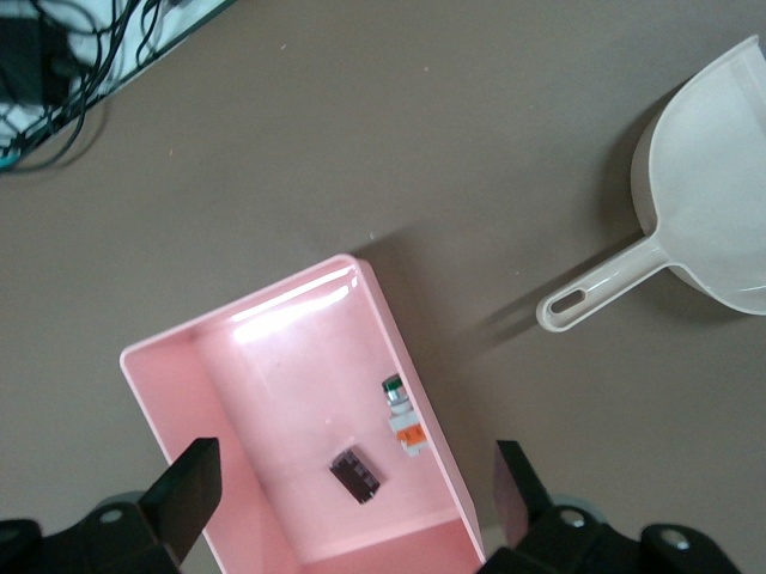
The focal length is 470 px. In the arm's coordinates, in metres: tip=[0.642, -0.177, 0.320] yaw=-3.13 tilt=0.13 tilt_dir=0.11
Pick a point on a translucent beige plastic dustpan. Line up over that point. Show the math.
Translucent beige plastic dustpan: at (698, 176)
Where the gripper would land: (417, 320)
Error right in the picture ≈ 0.265 m
Error up in the picture ≈ 0.137 m
Picture right, in the arm's axes = (cos(yaw), sin(yaw)) = (cos(-3.13), sin(-3.13)) = (-1.000, -0.012)
Picture up, in the arm's axes = (-sin(yaw), cos(yaw)) = (0.012, -1.000)
Move = error right × picture right + error up × picture up = 0.265 × (-1.000, -0.012) + 0.137 × (0.012, -1.000) = (-0.263, -0.140) m
Target = tip + move = (0.642, -0.177) + (-0.263, -0.140) = (0.379, -0.317) m
Length of the move = √((-0.263)² + (-0.140)²) = 0.298 m
Already lined up (within 0.02 m)? 0.298 ≥ 0.02, so no
